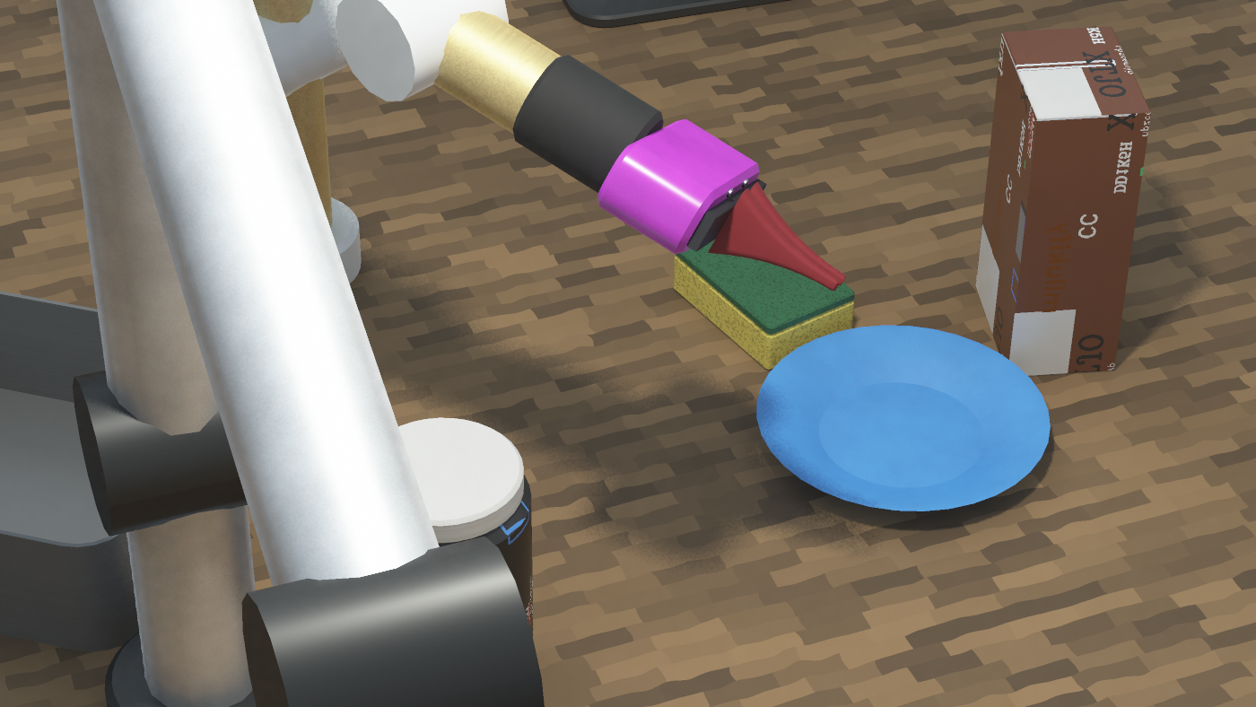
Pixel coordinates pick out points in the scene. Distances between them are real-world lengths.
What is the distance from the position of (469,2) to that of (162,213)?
0.422 meters

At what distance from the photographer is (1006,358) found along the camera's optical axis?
172.7cm

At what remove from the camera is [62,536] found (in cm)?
161.8

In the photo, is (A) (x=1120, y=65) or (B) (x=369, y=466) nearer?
(B) (x=369, y=466)

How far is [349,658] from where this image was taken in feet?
3.107

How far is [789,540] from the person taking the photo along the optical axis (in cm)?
162.7

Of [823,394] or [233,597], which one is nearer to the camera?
[233,597]

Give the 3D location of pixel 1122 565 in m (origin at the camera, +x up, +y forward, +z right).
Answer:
(-0.117, 1.613, 0.273)

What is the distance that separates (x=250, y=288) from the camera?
1.033m

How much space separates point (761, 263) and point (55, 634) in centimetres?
48.9

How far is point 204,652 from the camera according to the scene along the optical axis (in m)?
1.443

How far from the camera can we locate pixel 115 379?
1350 millimetres

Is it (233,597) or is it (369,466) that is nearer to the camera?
(369,466)

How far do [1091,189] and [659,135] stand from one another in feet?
1.071

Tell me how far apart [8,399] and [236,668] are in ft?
1.080

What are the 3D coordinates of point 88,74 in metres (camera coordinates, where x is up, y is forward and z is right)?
(0.119, 1.246, -0.230)

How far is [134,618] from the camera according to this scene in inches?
61.14
